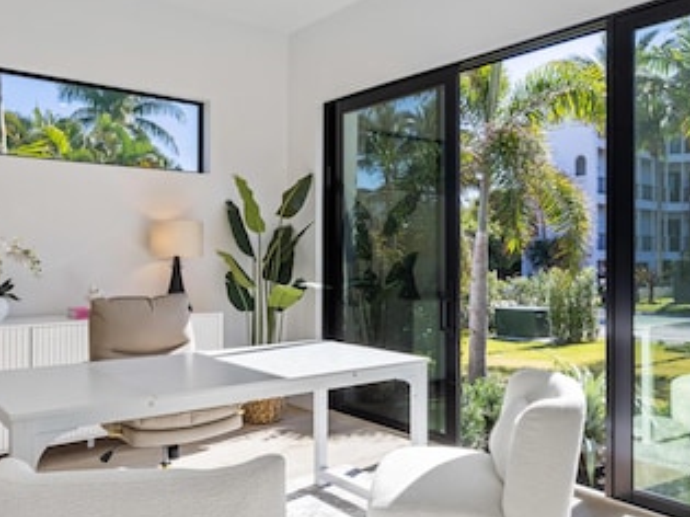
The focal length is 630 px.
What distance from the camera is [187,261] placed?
4723mm

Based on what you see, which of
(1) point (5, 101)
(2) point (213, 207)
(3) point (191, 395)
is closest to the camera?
(3) point (191, 395)

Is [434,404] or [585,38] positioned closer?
[585,38]

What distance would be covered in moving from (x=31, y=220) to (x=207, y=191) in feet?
4.02

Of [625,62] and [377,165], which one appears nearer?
[625,62]

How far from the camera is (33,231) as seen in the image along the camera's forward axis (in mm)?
4054

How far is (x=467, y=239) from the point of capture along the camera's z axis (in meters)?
4.91

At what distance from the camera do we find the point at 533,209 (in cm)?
479

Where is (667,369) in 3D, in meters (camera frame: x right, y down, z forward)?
(1.49, 0.51, 2.84)

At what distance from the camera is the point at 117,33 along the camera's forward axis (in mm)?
4410

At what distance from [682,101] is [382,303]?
2.35m

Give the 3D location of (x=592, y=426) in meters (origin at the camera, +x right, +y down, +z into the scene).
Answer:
(1.36, 0.92, 3.40)

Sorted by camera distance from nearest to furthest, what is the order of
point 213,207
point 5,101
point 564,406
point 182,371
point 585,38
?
point 564,406, point 182,371, point 585,38, point 5,101, point 213,207

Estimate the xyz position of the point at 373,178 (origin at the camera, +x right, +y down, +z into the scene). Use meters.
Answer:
(0.21, -0.58, 4.58)

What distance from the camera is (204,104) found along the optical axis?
486 cm

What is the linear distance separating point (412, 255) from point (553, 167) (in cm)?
140

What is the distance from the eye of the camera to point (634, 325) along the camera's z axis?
2925 mm

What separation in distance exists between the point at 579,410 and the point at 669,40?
1.90 metres

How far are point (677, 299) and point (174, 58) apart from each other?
3705mm

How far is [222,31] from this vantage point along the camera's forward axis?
4905 mm

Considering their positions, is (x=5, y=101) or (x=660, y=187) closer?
(x=660, y=187)

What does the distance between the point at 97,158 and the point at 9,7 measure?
1.02 m

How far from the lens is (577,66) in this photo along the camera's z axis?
14.1ft
